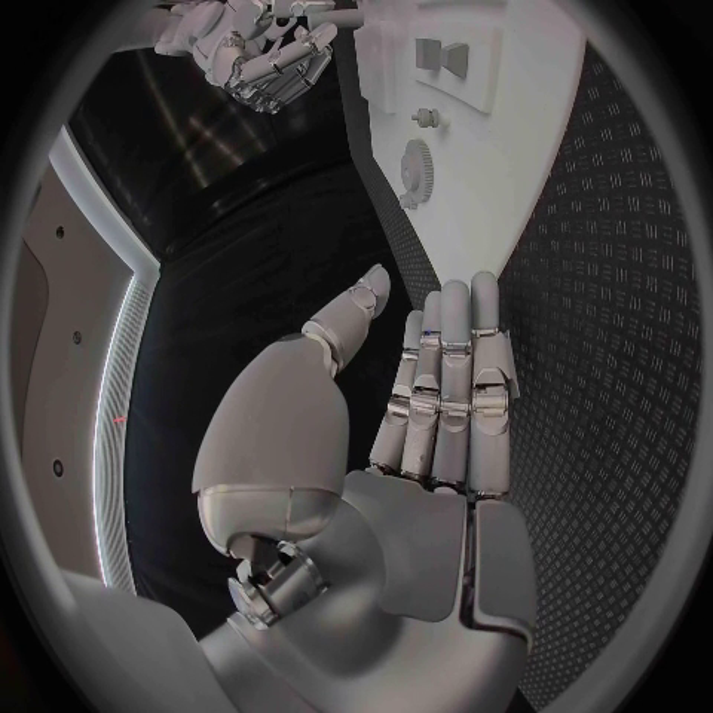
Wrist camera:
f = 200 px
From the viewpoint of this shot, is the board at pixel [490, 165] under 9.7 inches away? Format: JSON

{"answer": true}

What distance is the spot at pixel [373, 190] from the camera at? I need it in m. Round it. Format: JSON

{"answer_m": 0.46}

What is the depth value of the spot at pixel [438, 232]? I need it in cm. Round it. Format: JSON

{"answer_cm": 21}

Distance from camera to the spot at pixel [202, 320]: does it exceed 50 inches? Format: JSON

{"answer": false}

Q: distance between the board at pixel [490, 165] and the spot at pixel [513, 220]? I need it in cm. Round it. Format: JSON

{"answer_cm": 4}

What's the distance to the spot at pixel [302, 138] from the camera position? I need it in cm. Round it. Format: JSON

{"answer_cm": 93}

